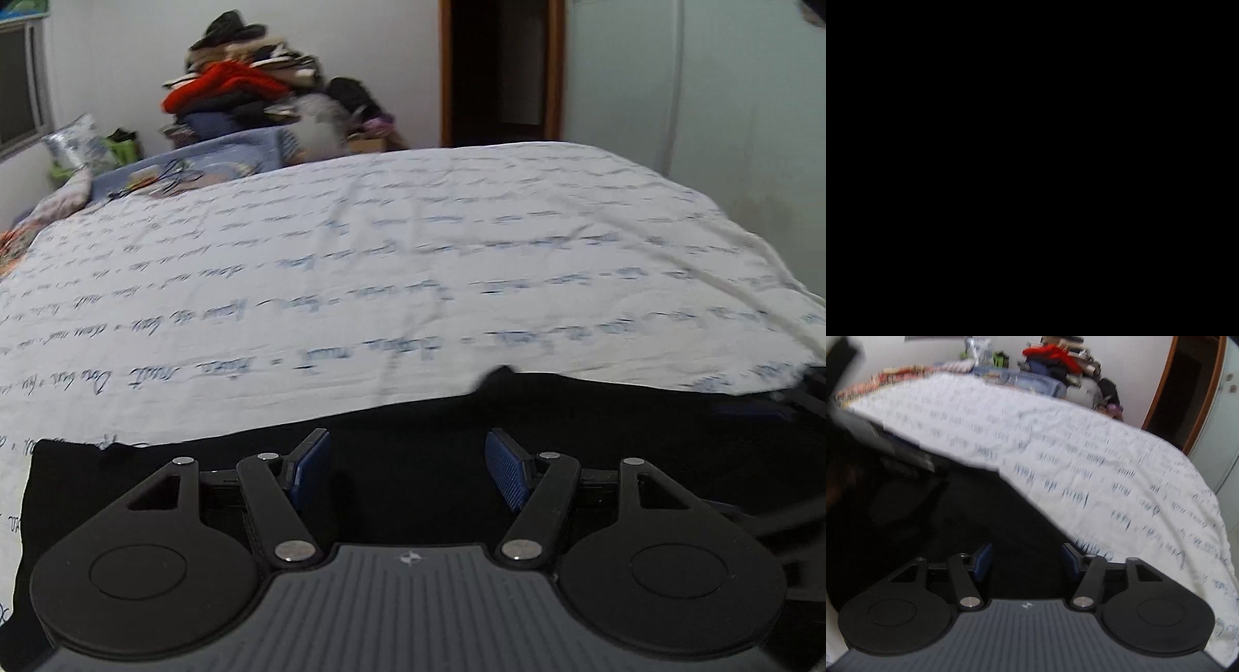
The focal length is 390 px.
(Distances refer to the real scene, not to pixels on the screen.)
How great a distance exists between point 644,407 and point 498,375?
8.6cm

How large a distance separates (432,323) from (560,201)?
280 millimetres

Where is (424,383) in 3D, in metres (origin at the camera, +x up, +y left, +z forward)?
(-0.022, -0.008, 0.221)

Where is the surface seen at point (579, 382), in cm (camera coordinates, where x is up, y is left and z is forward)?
(-2.0, -9.4, 19.9)

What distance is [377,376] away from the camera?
0.742 feet

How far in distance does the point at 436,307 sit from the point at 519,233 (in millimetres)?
150

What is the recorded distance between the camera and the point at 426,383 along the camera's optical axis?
0.22 m

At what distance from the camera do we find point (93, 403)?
0.21 m

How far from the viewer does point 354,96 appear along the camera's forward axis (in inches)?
82.63

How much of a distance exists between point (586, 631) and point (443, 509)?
0.13 m

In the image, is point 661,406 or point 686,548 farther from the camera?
point 661,406

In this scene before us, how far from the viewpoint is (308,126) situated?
73.78 inches

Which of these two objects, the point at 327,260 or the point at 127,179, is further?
the point at 127,179

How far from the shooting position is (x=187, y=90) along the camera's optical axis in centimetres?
153.2

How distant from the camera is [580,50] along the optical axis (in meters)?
1.10

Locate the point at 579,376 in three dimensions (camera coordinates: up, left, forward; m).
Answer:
(-0.019, -0.102, 0.217)

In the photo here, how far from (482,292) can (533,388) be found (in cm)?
11.0

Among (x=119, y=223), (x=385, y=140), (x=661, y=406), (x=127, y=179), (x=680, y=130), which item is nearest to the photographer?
(x=661, y=406)

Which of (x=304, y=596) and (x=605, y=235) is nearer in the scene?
(x=304, y=596)

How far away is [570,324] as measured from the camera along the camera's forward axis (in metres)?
0.26

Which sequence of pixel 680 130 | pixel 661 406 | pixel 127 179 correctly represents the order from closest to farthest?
1. pixel 661 406
2. pixel 680 130
3. pixel 127 179

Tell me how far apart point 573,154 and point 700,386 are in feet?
1.80

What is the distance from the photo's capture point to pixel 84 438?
185 mm
